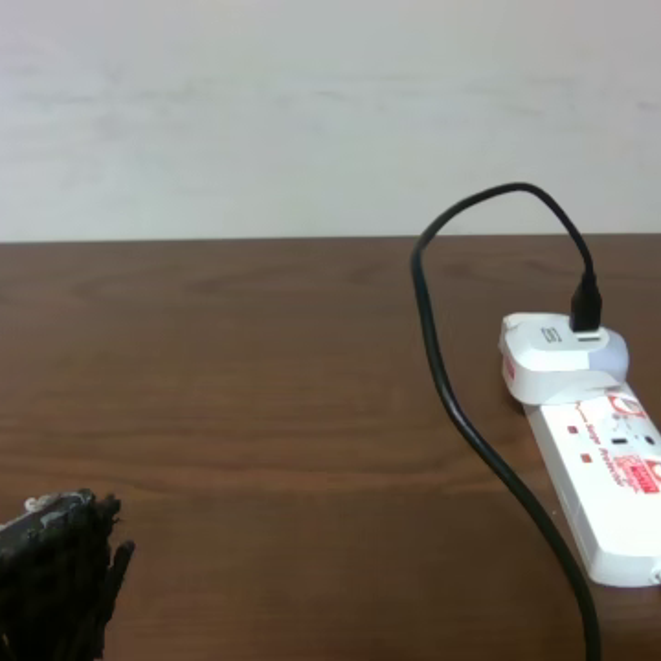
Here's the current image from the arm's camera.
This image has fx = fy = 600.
The lateral correction needed for the white adapter at (562, 349) is to the right.
Projected onto the approach axis, the distance from the fingertips to the white adapter at (562, 349) comes to 23.4 cm.
